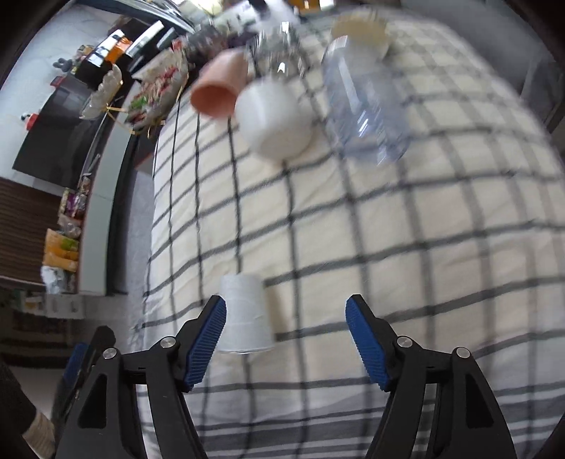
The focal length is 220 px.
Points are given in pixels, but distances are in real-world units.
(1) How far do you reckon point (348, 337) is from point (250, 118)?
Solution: Roughly 21.1 cm
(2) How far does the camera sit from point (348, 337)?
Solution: Roughly 16.1 cm
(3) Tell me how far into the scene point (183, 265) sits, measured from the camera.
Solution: Roughly 25.3 cm
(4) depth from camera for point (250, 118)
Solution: Roughly 17.7 cm
